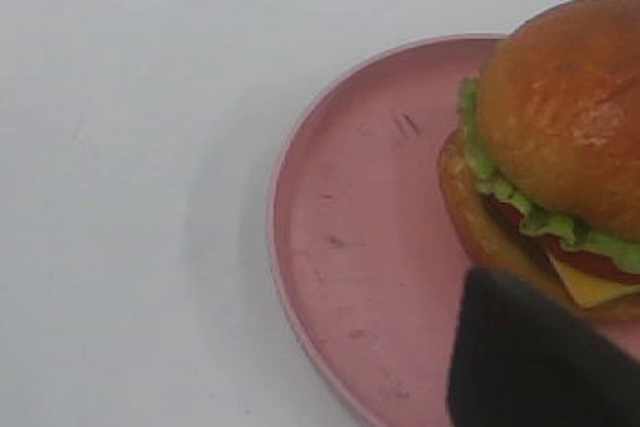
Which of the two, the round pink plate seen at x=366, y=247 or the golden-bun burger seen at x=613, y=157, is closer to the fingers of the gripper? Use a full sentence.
Between the round pink plate seen at x=366, y=247 and the golden-bun burger seen at x=613, y=157, the closer to the fingers is the golden-bun burger.
